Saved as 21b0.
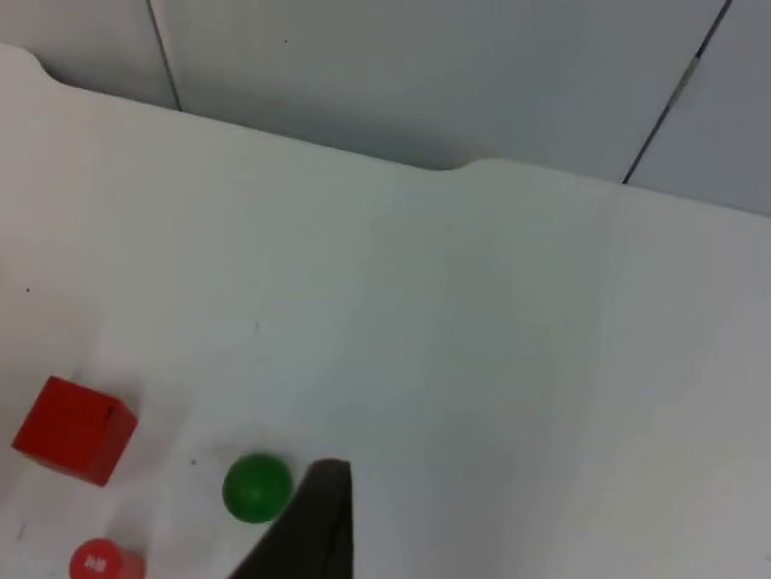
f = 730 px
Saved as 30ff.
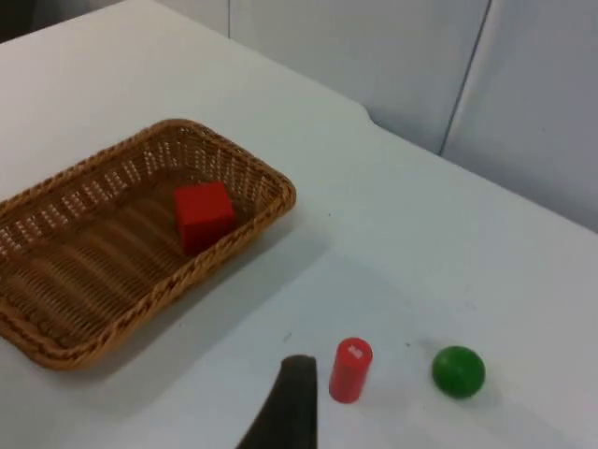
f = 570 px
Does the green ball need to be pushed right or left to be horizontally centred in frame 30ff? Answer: left
